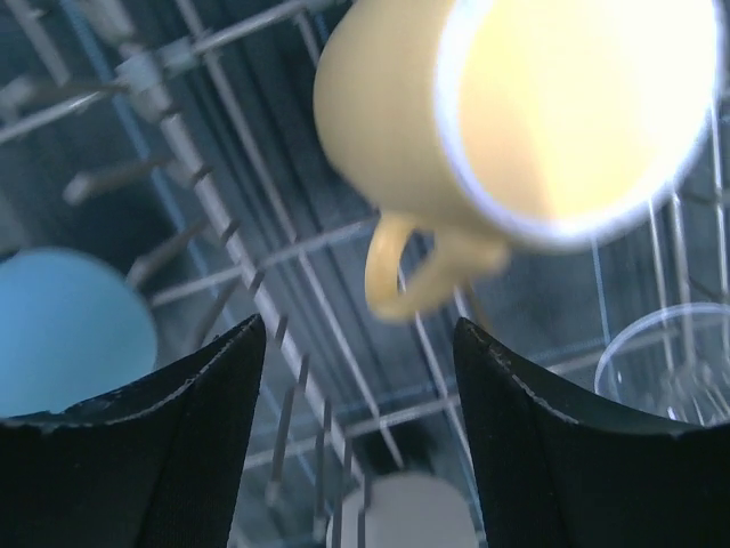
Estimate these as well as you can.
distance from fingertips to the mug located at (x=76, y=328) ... 0.119 meters
